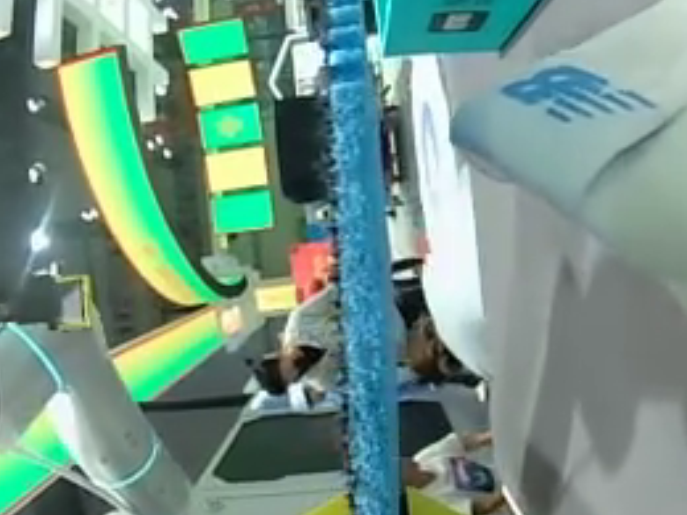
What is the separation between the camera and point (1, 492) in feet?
16.734

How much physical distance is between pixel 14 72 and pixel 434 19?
7315mm

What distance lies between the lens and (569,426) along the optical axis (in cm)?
50.9

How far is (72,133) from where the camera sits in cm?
690.8

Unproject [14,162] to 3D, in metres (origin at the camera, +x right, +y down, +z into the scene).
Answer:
(-4.093, -1.225, 6.051)

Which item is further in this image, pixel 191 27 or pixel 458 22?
pixel 191 27

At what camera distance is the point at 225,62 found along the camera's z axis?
733.3 centimetres

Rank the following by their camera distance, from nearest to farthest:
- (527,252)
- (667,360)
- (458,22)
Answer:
(667,360)
(458,22)
(527,252)

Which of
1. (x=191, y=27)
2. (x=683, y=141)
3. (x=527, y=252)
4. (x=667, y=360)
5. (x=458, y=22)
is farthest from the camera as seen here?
(x=191, y=27)

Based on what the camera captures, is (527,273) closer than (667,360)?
No

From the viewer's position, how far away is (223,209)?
24.763 feet

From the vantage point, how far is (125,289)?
7792mm

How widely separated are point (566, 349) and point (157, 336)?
8003 mm

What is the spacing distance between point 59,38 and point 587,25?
26.042 ft

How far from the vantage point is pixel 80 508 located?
637.6cm

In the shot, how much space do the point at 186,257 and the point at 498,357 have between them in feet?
24.210

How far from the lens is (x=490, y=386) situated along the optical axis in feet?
2.903

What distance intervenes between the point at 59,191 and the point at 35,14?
249.7 cm

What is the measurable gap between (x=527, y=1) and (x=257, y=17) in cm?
757.9

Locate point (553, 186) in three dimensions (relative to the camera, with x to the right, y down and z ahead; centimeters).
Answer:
(3.1, -1.1, 7.9)

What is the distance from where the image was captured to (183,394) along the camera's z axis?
737.5 centimetres

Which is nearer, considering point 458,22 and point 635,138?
point 635,138

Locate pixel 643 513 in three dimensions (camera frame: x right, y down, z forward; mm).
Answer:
(222, 190, 343)
